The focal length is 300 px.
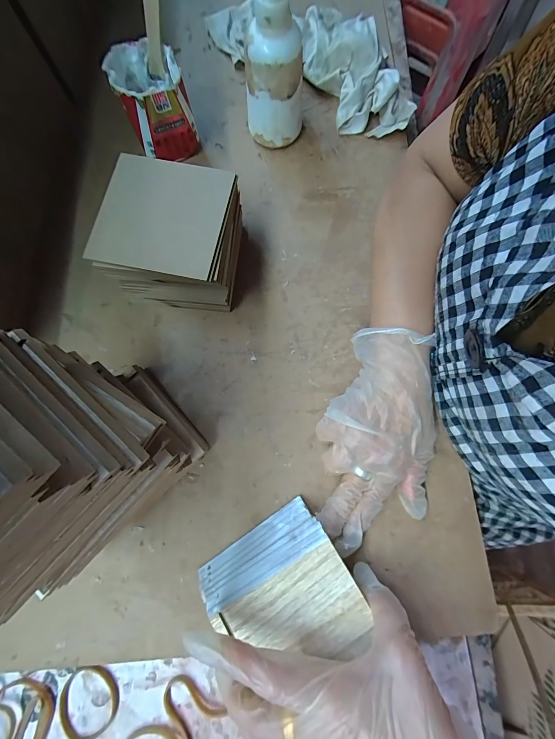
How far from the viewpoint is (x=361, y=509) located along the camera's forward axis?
0.26 metres

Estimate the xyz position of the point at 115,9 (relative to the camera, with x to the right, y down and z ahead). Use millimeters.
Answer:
(-219, -487, 403)

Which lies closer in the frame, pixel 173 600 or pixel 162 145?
pixel 173 600

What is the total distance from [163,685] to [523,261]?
1.300 feet

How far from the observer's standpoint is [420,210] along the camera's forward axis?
266 mm

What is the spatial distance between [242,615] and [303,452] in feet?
0.44

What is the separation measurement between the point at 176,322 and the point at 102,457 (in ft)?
0.66

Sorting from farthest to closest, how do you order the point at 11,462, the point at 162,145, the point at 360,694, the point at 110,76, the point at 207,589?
the point at 162,145
the point at 110,76
the point at 207,589
the point at 360,694
the point at 11,462

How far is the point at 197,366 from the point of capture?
303 mm

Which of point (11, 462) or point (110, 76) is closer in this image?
point (11, 462)

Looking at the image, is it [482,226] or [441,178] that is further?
[441,178]

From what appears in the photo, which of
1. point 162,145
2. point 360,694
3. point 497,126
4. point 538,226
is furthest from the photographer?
point 162,145

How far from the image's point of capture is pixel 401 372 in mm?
251

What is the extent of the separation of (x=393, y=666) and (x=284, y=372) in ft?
0.74

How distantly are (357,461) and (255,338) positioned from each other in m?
0.15

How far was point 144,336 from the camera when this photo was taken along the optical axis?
310 millimetres

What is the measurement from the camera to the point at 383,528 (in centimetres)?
26.9

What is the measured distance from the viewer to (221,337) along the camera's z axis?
30.9 cm

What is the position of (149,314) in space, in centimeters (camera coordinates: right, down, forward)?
(-13.4, -5.7, 31.2)

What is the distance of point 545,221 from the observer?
0.489ft

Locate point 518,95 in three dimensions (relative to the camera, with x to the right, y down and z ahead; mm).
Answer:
(153, -174, 189)

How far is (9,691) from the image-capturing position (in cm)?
24.3

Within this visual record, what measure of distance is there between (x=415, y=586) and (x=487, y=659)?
9.1cm
